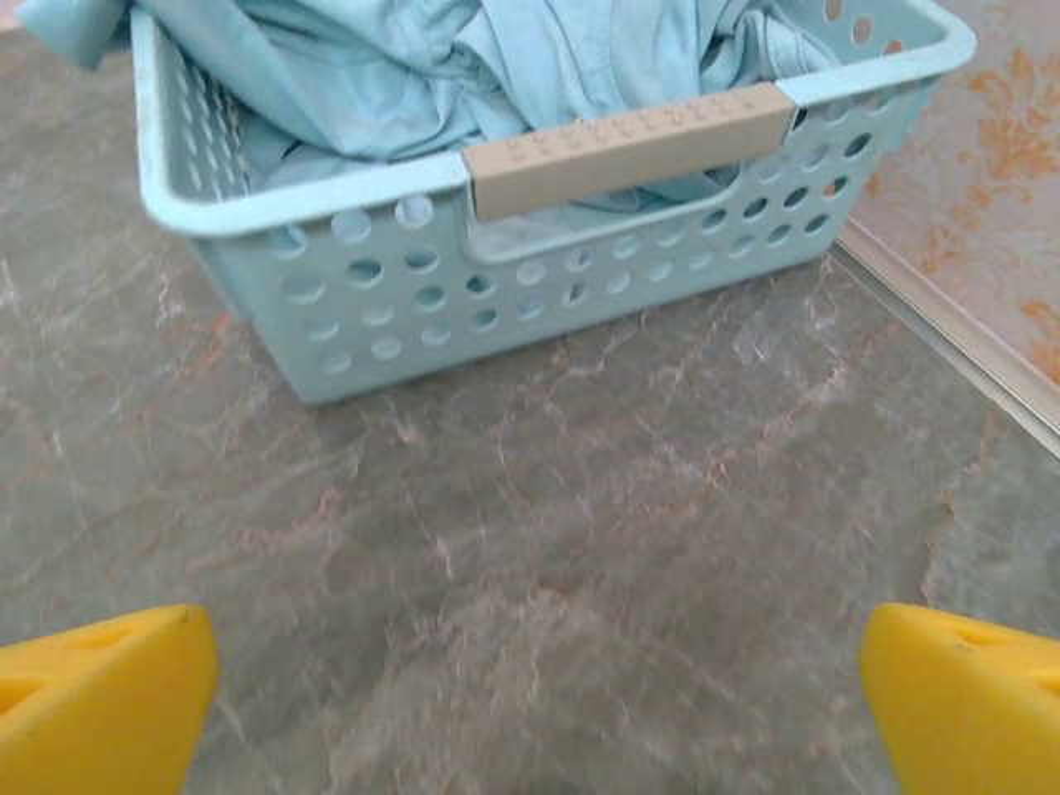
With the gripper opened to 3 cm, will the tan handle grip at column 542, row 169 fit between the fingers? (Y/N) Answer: Y.
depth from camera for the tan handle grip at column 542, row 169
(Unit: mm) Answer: 138 mm.
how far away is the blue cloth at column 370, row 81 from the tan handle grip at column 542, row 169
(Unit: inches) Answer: 5.7 in.
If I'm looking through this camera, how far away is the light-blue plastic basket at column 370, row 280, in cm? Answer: 16.0 cm.
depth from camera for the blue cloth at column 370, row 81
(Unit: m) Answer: 0.246 m.
